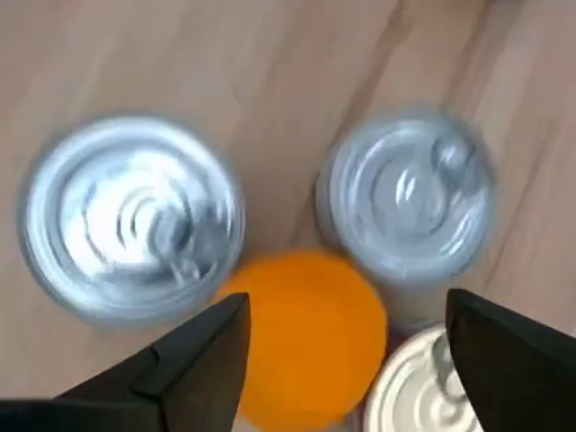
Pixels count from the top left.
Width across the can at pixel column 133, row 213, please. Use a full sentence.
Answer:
Edge to edge, the can at pixel column 133, row 213 spans 8.2 cm.
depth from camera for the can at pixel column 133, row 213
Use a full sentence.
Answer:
From the lens, the can at pixel column 133, row 213 is about 16.5 cm away.
